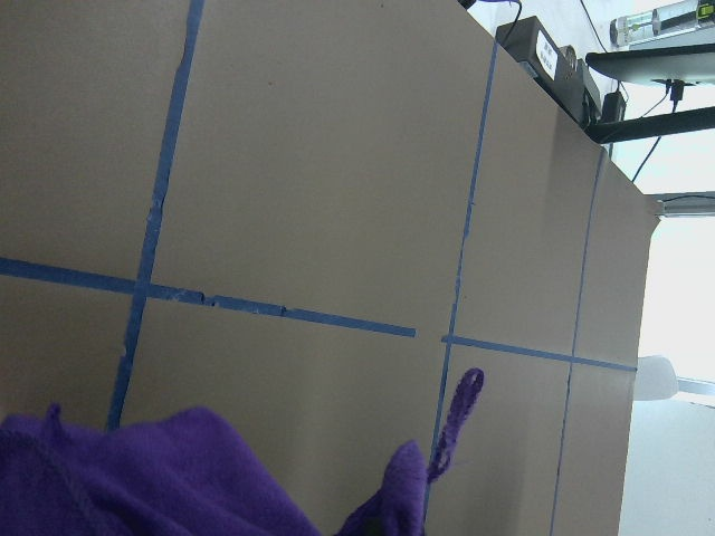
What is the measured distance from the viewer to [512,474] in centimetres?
78.5

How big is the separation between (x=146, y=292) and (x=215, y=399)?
10.3 centimetres

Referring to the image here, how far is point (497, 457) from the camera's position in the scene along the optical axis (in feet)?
2.453

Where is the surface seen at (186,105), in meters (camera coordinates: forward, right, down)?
(0.381, -0.126, -0.121)

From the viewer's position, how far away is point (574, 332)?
0.938 m

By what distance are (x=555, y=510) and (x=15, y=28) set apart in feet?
3.266

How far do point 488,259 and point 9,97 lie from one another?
0.560 metres

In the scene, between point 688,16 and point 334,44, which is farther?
point 688,16

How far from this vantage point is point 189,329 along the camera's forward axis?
391 millimetres

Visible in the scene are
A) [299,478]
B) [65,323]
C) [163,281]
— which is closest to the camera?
[65,323]

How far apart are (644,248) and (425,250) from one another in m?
0.856

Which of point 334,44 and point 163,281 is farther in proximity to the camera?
point 334,44

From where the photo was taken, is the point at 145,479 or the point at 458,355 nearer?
the point at 145,479

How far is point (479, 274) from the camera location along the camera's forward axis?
68.9cm

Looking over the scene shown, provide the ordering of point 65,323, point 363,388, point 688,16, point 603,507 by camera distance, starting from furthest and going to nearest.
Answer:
point 688,16 → point 603,507 → point 363,388 → point 65,323

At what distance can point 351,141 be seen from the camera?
50.5cm

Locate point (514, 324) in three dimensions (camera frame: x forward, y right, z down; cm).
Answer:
(76.6, 23.0, 7.9)

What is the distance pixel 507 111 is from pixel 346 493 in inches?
21.09

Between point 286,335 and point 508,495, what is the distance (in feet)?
1.686

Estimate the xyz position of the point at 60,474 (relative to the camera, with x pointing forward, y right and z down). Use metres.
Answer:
(0.275, -0.158, 0.108)

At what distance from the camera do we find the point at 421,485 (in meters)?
0.157

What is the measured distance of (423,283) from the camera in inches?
23.69

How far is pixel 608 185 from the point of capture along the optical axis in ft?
3.359
